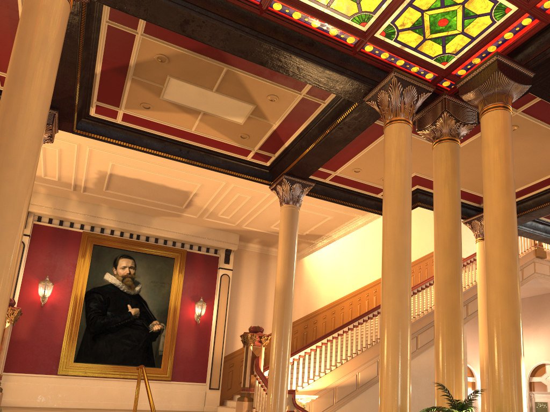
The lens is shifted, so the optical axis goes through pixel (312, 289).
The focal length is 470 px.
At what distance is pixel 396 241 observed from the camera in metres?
5.47

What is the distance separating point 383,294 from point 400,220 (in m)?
0.90

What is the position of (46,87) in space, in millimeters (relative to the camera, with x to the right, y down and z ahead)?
(-2270, -1710, 3961)

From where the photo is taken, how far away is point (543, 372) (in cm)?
1544

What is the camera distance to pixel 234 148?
8270 millimetres

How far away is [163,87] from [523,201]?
737 cm

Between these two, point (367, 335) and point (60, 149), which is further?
point (367, 335)

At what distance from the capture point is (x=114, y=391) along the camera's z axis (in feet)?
36.4

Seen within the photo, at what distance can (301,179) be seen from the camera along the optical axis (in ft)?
28.2

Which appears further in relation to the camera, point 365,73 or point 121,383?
point 121,383

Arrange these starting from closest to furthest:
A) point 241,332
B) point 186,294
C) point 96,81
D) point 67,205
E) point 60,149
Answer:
point 96,81, point 60,149, point 67,205, point 186,294, point 241,332

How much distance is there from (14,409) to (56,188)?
15.9 ft

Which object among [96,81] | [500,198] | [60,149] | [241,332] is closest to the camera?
[500,198]

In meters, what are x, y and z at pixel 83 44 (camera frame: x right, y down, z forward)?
(-2.80, -2.95, 5.64)

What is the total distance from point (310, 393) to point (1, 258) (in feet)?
22.5

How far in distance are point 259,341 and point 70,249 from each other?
5.59 meters

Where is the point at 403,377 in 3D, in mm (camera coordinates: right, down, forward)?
(1013, 967, 5109)

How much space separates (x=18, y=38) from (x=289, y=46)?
2809mm

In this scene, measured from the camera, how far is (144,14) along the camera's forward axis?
5.04 metres

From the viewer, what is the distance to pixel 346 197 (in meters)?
9.74

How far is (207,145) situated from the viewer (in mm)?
8197

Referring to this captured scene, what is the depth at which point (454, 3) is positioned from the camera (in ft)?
16.7

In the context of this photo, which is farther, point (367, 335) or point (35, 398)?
point (367, 335)
